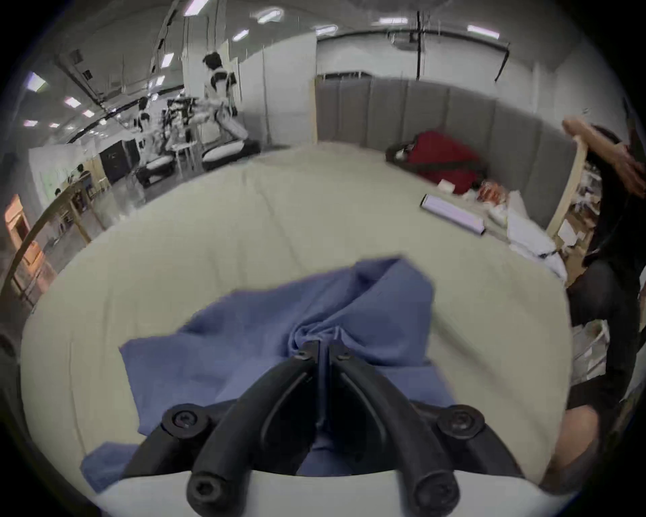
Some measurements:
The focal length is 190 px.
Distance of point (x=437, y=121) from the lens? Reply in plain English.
The depth is 46.3 centimetres.
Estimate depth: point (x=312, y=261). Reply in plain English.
Depth: 26.1 centimetres.
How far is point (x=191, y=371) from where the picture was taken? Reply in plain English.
That's 13.5 centimetres.
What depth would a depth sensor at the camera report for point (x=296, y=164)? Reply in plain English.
Around 59.9 centimetres.
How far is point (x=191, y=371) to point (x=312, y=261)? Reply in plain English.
My estimate is 19.9 centimetres.
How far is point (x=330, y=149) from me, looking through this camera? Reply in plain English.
Maybe 73.6 centimetres.
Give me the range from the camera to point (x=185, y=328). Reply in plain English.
Approximately 17.3 centimetres.
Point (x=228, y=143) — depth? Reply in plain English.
Roughly 177.4 centimetres from the viewpoint.
